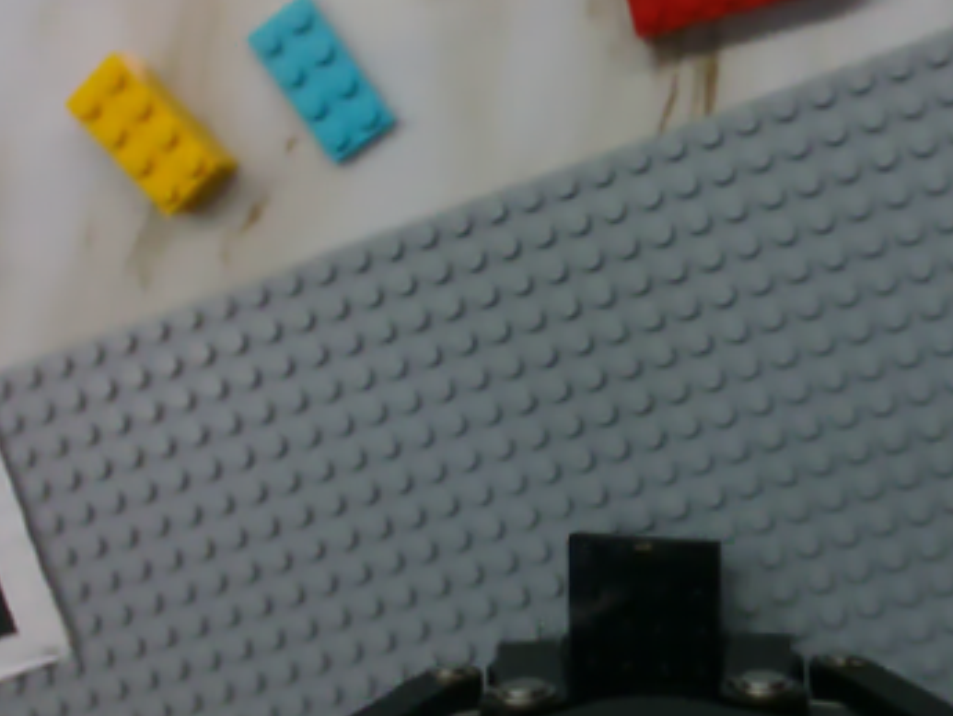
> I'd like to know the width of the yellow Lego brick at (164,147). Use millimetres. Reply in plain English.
The yellow Lego brick at (164,147) measures 18 millimetres across.
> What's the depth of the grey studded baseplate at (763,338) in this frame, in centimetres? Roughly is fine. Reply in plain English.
The camera is separated from the grey studded baseplate at (763,338) by 26 centimetres.
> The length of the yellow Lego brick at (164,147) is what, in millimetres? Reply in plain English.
The overall length of the yellow Lego brick at (164,147) works out to 34 millimetres.
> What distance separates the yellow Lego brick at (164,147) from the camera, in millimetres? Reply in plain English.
The depth of the yellow Lego brick at (164,147) is 261 millimetres.
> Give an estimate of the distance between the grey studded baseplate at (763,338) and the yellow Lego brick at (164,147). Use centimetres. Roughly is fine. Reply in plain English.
Between the grey studded baseplate at (763,338) and the yellow Lego brick at (164,147), the distance is 13 centimetres.
